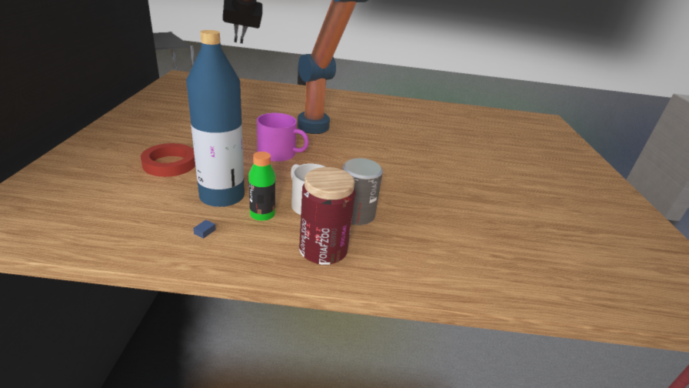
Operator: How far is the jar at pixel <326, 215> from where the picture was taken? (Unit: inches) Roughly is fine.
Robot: 24 inches.
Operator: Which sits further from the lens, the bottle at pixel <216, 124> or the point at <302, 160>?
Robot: The point at <302, 160>.
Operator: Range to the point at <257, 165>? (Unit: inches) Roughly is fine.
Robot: 28 inches.
